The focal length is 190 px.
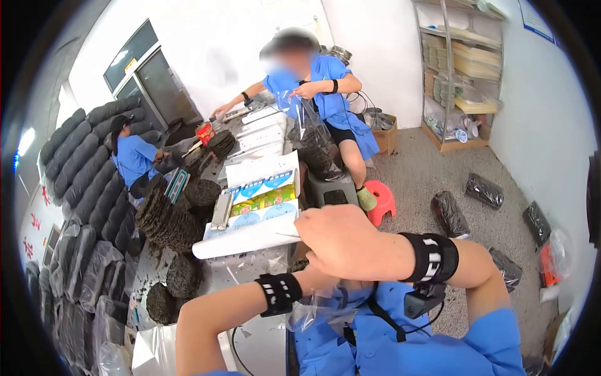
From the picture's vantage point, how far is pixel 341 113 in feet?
3.558

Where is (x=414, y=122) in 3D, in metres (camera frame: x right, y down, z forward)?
(1.244, -0.908, 1.901)

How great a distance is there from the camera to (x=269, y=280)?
312 mm

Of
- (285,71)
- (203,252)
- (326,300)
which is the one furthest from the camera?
(285,71)

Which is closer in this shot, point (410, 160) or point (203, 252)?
point (203, 252)

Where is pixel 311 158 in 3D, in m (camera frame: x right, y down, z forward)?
(0.010, -0.218, 1.023)

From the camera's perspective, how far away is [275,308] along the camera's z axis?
29.9 centimetres

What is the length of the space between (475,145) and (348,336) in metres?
2.137

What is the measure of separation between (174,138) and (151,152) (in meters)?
0.479

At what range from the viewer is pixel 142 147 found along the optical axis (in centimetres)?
109.7

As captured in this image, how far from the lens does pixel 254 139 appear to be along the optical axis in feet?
4.094

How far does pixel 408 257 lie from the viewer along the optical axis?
0.174 metres

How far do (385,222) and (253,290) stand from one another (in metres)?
1.300

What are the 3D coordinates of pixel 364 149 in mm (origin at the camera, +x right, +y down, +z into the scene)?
(368, -332, 1214)

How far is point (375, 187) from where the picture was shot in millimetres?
1395

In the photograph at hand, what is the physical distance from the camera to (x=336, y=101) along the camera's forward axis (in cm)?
101.9

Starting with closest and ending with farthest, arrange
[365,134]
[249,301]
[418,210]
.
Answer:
1. [249,301]
2. [365,134]
3. [418,210]

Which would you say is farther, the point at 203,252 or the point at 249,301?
the point at 203,252

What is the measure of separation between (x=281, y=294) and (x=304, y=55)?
42.14 inches

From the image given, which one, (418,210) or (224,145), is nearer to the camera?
(224,145)

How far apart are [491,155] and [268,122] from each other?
221.6cm

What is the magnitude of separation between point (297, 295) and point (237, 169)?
86.6 cm

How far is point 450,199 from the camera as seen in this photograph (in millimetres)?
1091
